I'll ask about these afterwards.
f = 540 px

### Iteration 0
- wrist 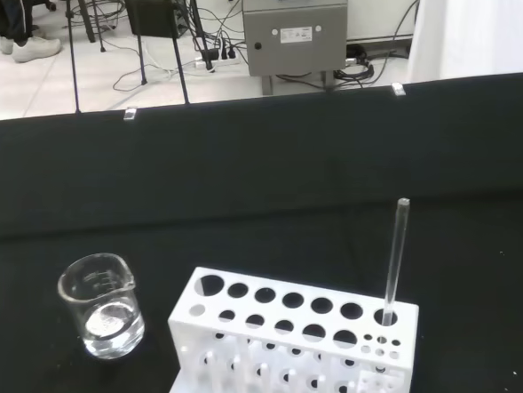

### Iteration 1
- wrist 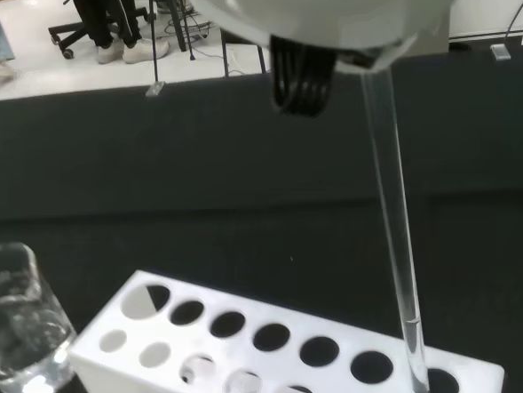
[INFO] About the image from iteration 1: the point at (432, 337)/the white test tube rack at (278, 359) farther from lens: point at (432, 337)
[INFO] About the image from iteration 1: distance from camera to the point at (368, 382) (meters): 0.28
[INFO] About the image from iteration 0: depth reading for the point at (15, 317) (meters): 0.65
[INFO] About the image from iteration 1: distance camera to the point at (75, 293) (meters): 0.49
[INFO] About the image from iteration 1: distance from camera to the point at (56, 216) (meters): 0.60
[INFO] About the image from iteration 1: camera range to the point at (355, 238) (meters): 0.49
